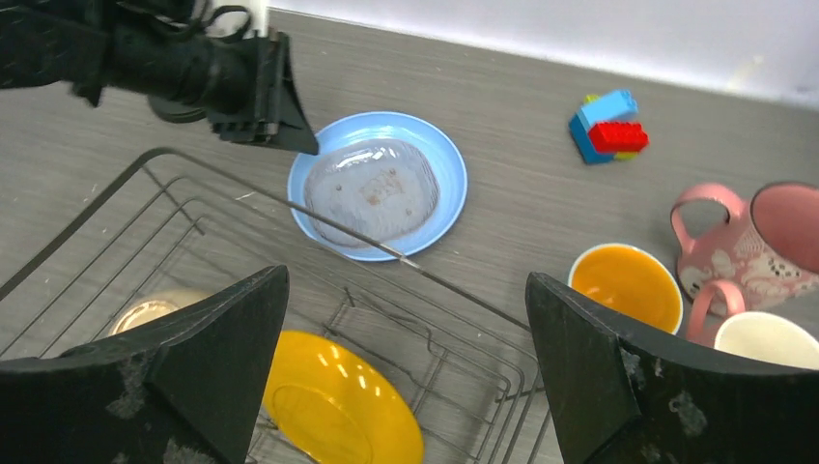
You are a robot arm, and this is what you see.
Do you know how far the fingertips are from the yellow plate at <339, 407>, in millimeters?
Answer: 164mm
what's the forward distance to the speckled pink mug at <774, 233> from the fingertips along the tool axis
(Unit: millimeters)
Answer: 138mm
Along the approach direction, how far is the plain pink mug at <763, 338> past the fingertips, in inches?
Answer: 2.2in
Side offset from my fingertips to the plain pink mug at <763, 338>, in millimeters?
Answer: Right: 268mm
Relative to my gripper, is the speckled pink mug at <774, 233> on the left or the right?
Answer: Right
